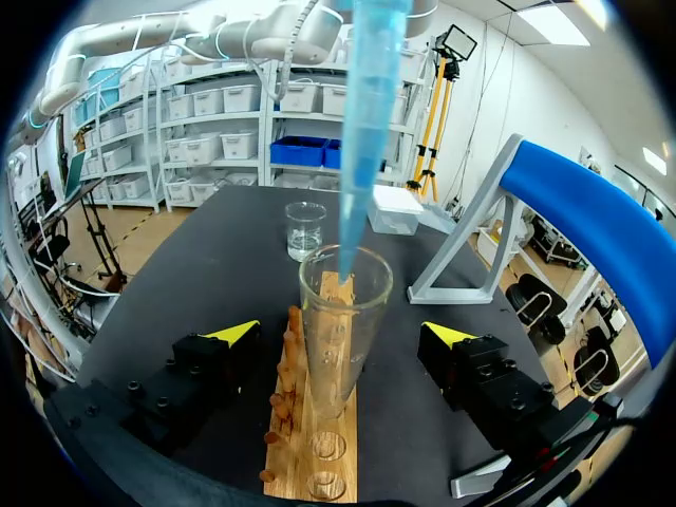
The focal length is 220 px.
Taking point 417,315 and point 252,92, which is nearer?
point 417,315

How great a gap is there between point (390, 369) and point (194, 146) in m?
1.99

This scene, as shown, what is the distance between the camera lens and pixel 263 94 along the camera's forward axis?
1321 millimetres

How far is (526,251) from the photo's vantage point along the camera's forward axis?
2.17 metres

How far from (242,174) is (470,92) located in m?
2.50

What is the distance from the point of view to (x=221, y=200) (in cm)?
52.8

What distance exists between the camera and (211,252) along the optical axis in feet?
1.16

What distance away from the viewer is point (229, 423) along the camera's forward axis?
0.15 meters

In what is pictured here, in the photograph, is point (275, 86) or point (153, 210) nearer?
point (275, 86)

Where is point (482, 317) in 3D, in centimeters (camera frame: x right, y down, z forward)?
(22.9, 11.6, 30.2)

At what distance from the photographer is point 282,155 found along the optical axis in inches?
61.95

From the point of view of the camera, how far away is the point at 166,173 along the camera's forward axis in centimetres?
170.1

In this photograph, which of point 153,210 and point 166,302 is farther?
point 153,210

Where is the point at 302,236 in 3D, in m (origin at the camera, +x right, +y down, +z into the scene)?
(-0.061, -0.017, 0.337)

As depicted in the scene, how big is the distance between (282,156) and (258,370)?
1645mm

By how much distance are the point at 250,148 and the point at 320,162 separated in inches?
25.16

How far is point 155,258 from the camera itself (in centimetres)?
31.0
